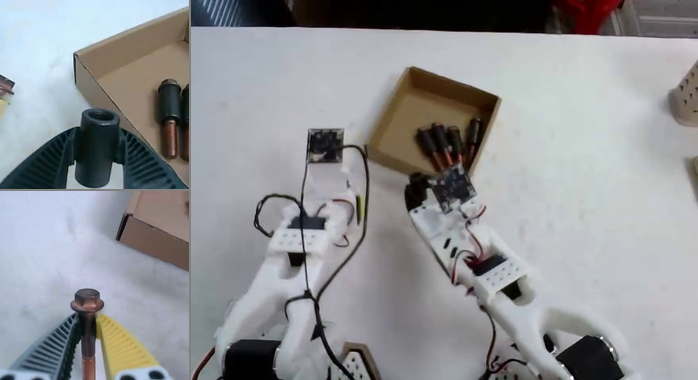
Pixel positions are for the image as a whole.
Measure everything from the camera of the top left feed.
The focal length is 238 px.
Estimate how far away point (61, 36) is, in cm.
28.3
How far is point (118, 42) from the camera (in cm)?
23.0
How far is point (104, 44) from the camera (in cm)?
22.0
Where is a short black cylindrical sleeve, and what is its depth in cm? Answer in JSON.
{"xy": [98, 153], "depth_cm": 11.6}
